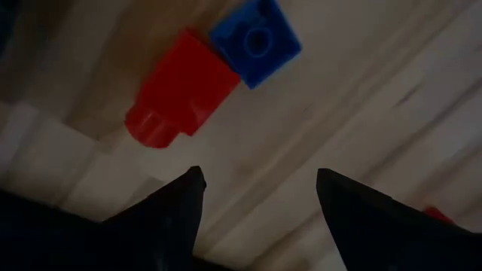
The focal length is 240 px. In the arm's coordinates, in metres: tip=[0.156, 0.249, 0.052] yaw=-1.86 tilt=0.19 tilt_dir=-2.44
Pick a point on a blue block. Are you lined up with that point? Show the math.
Blue block: pixel (256, 41)
Where the gripper would land: (244, 130)
Error right in the picture ≈ 0.000 m
Error up in the picture ≈ 0.055 m
Picture right, in the arm's axes = (cos(yaw), sin(yaw)) = (cos(-1.86), sin(-1.86)) = (-0.285, -0.958)
Picture up, in the arm's axes = (-sin(yaw), cos(yaw)) = (0.958, -0.285)
Move = error right × picture right + error up × picture up = 0.000 × (-0.285, -0.958) + 0.055 × (0.958, -0.285) = (0.053, -0.016) m
Goal = tip + move = (0.156, 0.249) + (0.053, -0.016) = (0.209, 0.233) m
Length of the move = √(0.053² + (-0.016)²) = 0.055 m
Lined up (within 0.02 m)? 0.055 ≥ 0.02, so no
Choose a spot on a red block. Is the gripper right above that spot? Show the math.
Red block: pixel (181, 93)
Where the gripper would land: (244, 130)
Error right in the picture ≈ -0.034 m
Error up in the picture ≈ 0.036 m
Picture right, in the arm's axes = (cos(yaw), sin(yaw)) = (cos(-1.86), sin(-1.86)) = (-0.285, -0.958)
Picture up, in the arm's axes = (-sin(yaw), cos(yaw)) = (0.958, -0.285)
Move = error right × picture right + error up × picture up = -0.034 × (-0.285, -0.958) + 0.036 × (0.958, -0.285) = (0.044, 0.022) m
Goal = tip + move = (0.156, 0.249) + (0.044, 0.022) = (0.200, 0.271) m
Length of the move = √(0.044² + 0.022²) = 0.049 m
Lined up (within 0.02 m)? 0.049 ≥ 0.02, so no
